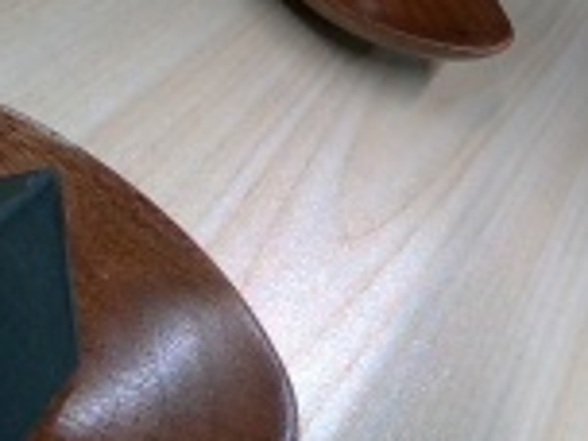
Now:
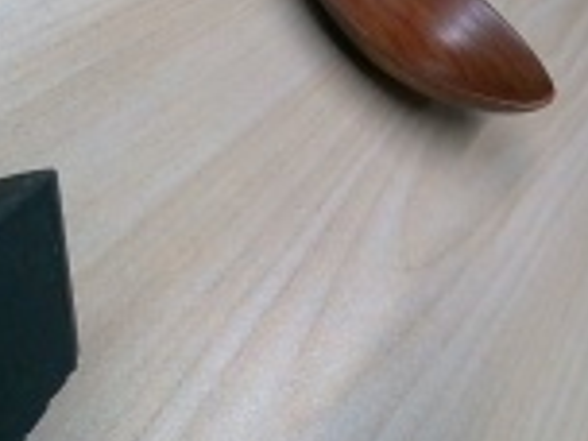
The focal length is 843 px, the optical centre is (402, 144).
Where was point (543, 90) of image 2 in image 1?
[501, 34]
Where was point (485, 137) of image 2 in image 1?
[437, 85]
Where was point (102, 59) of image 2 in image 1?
out of view
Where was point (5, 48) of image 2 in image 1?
out of view
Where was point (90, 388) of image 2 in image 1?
out of view
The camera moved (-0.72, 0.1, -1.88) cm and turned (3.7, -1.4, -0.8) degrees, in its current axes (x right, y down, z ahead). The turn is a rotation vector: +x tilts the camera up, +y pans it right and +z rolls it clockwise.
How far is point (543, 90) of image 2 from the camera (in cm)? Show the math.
Same point in image 1: (501, 34)
Lens distortion: small
With the camera's turn undone = (501, 34) rotated by (-3.7, 1.4, 0.8) degrees = (522, 90)
Disparity in x = 522 - 543 = -21 px
Pixels from centre = 522 - 402 = 120 px
Depth = (focal length * move right - pixels from centre * move ahead) / disparity = (843 * (-0.72) - 120 * (-1.88)) / (-21) = (-606.96 - (-225.6)) / (-21) = -381.36 / (-21) = 18.2 cm
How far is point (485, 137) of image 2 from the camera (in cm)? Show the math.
Same point in image 1: (437, 85)
Lens distortion: small
With the camera's turn undone = (437, 85) rotated by (-3.7, 1.4, 0.8) degrees = (458, 140)
Disparity in x = 458 - 485 = -27 px
Pixels from centre = 458 - 402 = 56 px
Depth = (focal length * move right - pixels from centre * move ahead) / disparity = (843 * (-0.72) - 56 * (-1.88)) / (-27) = (-606.96 - (-105.28)) / (-27) = -501.68 / (-27) = 18.6 cm
